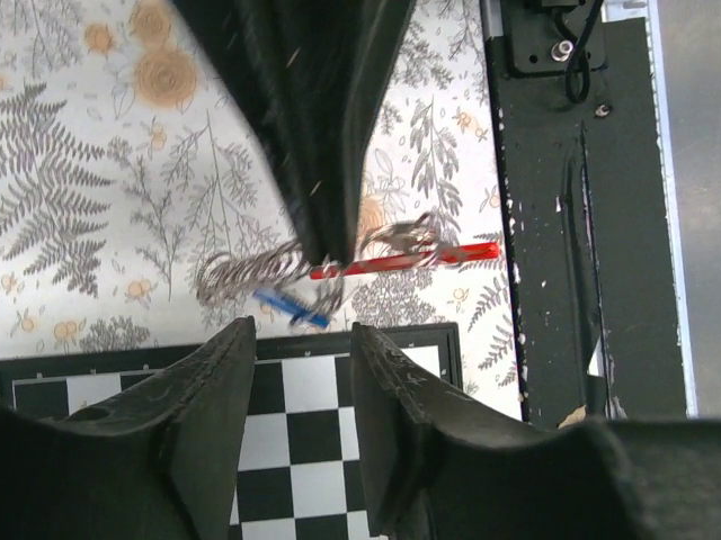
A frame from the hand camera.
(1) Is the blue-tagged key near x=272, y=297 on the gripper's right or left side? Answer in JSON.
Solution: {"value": "left"}
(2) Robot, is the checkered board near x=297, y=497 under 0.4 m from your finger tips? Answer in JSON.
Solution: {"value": true}
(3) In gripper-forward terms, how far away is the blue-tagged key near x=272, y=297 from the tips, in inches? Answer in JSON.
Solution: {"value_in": 5.1}
